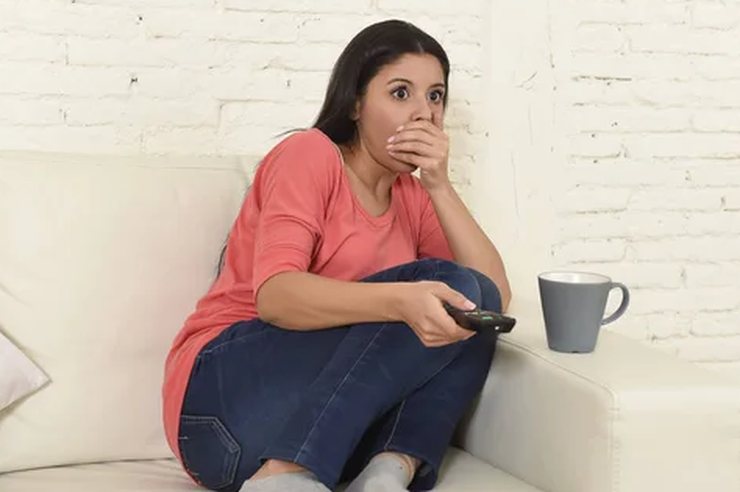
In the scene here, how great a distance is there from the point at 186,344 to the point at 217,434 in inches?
7.5

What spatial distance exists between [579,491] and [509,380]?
0.81 ft

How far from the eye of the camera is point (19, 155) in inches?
78.5

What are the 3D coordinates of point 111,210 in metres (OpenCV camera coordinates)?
(-0.42, -0.06, 1.94)

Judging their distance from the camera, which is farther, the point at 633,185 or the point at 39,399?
the point at 633,185

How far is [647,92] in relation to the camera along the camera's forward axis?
2617 millimetres

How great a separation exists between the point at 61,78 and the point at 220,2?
0.34 metres

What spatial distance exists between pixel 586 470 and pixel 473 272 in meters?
0.34

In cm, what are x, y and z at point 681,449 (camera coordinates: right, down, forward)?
(42, 27, 156)

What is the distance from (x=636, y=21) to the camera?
2593 mm

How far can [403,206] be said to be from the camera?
2060 millimetres

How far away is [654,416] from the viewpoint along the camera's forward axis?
61.1 inches

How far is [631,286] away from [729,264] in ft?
0.83

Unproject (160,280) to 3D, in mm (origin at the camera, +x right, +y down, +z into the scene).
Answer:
(-345, 57, 1949)

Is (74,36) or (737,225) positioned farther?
(737,225)

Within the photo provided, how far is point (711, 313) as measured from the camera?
2.71 meters

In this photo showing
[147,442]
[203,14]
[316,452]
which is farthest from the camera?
[203,14]

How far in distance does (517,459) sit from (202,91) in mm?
1000

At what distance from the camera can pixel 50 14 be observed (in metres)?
2.22

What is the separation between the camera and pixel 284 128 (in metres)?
2.39

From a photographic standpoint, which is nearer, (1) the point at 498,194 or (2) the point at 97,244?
(2) the point at 97,244

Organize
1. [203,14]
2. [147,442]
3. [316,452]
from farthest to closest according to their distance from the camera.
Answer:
[203,14]
[147,442]
[316,452]

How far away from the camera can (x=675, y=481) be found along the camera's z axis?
1563 mm
